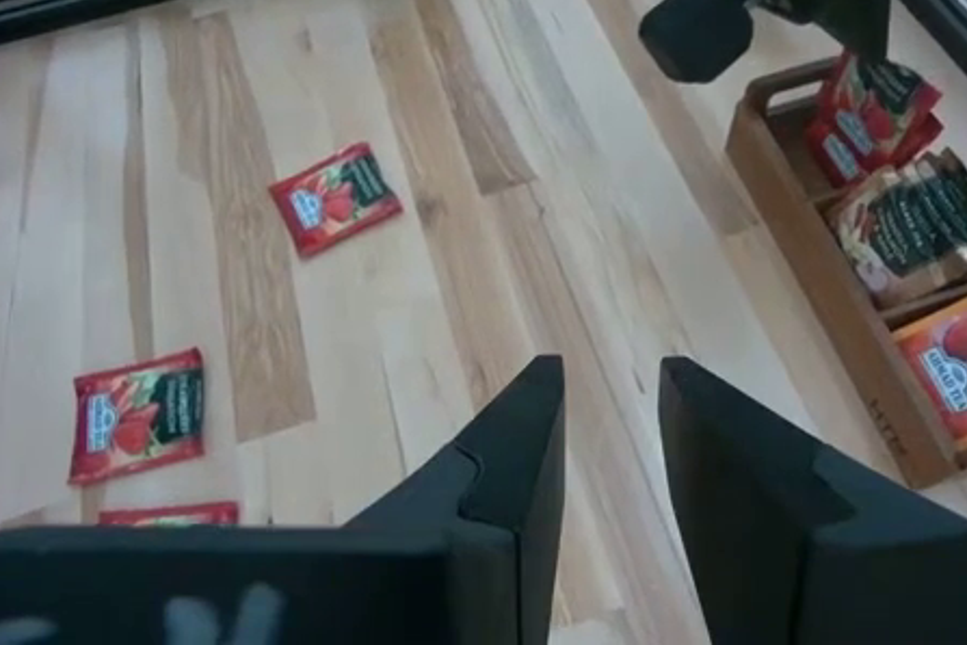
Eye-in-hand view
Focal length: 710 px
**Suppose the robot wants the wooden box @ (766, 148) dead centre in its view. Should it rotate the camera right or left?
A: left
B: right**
B

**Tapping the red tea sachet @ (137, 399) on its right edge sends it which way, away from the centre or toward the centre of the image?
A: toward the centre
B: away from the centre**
B

